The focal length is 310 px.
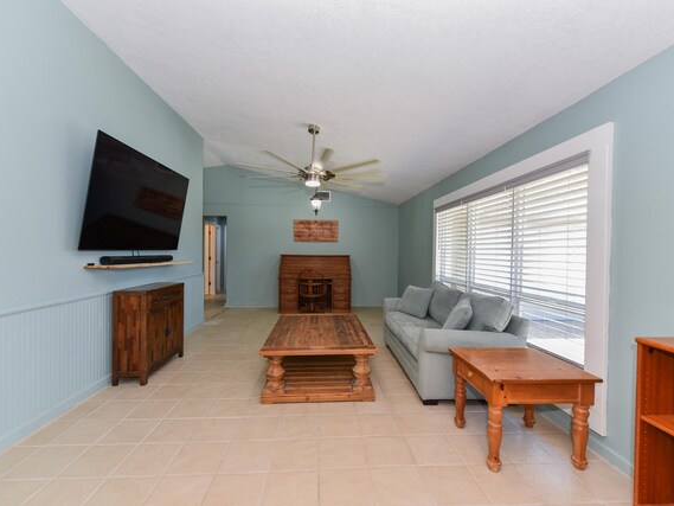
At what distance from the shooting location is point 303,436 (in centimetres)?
215

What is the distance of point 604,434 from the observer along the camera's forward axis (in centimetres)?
197

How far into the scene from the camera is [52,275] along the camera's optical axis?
2.32 meters

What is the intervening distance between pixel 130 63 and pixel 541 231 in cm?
413

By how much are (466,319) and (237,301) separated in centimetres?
548

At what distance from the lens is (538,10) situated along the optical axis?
1572 mm

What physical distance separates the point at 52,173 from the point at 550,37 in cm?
340

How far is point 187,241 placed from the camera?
4521 millimetres

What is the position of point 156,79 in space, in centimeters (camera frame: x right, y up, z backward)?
(-193, 185, -330)

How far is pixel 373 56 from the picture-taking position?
2.20m

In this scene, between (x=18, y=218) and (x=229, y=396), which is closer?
(x=18, y=218)

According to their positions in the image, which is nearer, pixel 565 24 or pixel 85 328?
pixel 565 24

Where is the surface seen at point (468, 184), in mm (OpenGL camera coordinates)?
(1635, 854, -3880)

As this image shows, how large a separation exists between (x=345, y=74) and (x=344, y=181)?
266 cm

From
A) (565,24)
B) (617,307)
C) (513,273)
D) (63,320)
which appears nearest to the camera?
(565,24)

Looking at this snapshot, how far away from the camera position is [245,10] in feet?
6.66

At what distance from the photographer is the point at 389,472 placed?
181 centimetres

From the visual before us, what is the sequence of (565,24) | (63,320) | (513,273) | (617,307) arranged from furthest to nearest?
(513,273) → (63,320) → (617,307) → (565,24)

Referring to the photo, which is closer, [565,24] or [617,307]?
[565,24]

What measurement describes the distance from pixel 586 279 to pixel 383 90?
6.83 feet

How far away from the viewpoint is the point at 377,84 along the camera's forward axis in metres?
2.55

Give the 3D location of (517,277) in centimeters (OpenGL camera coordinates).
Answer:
(170, -24, -295)

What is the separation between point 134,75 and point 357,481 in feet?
13.5
